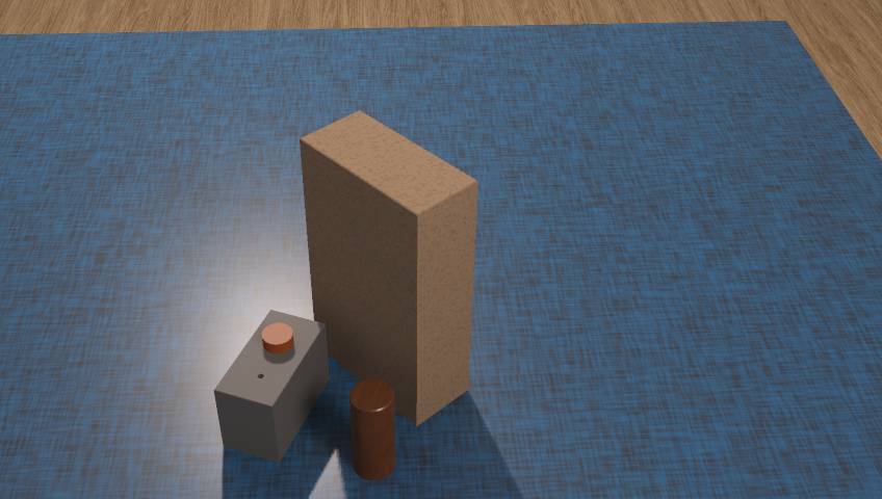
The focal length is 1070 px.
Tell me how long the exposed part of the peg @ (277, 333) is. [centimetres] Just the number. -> 1.0
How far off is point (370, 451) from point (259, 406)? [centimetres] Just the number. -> 8.9
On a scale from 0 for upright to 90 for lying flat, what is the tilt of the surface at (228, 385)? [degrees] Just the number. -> 90
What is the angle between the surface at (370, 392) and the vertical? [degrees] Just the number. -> 90
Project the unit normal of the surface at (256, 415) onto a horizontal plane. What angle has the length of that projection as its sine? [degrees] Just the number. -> 90
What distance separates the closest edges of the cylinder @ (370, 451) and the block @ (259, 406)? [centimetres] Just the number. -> 5.4
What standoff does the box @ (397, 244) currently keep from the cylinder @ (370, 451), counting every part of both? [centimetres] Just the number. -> 3.4
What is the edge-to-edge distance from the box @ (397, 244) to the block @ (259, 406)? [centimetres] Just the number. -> 1.7
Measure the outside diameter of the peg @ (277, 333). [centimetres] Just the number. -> 2.4
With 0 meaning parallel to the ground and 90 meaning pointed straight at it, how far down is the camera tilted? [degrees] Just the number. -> 39
